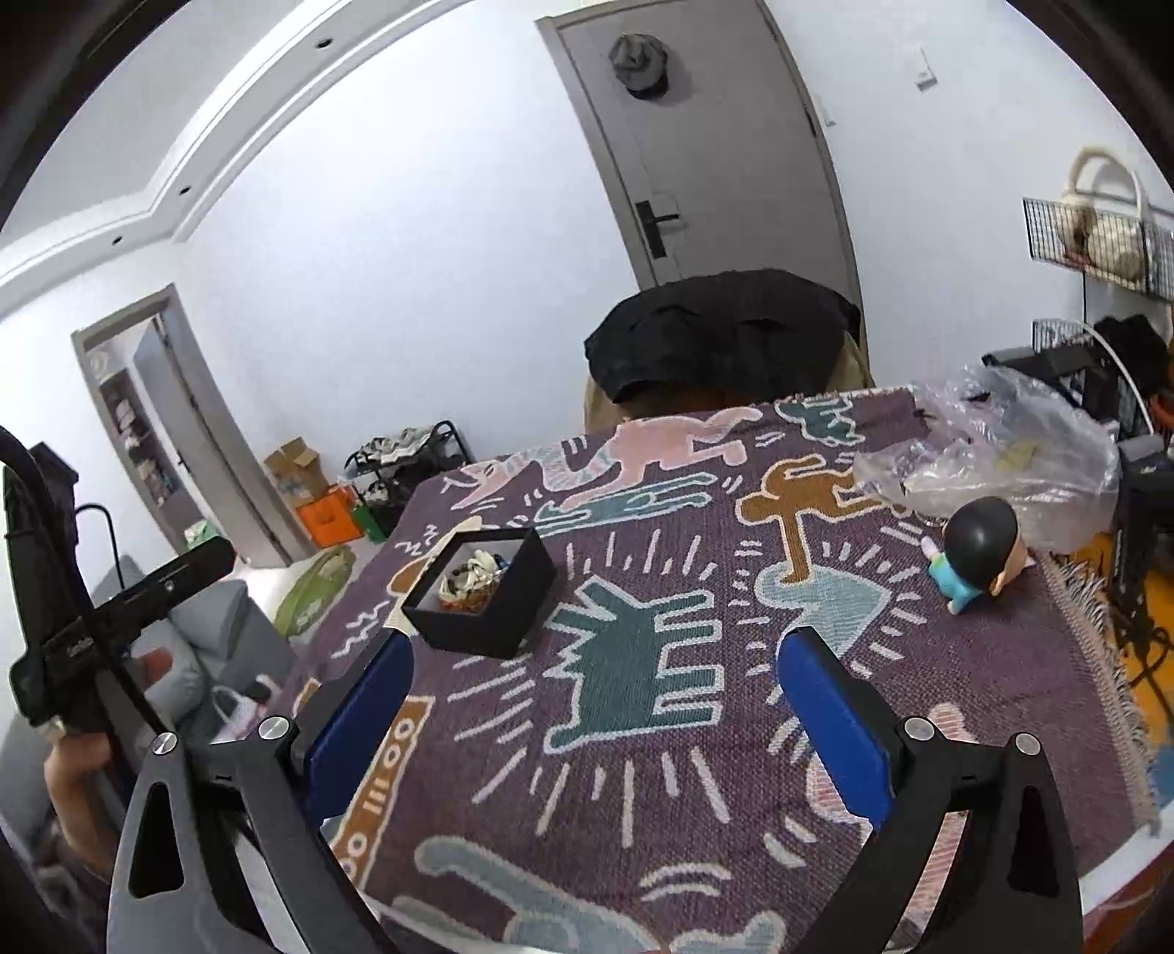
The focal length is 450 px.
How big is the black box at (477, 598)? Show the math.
True size ≈ 14.2 cm
Edge pixels: (445, 650), (521, 528)
Size in the image = sqrt((521 - 445)^2 + (650 - 528)^2) = 144 px
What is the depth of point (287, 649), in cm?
145.6
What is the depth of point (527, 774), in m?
0.278
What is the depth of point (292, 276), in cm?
171.3
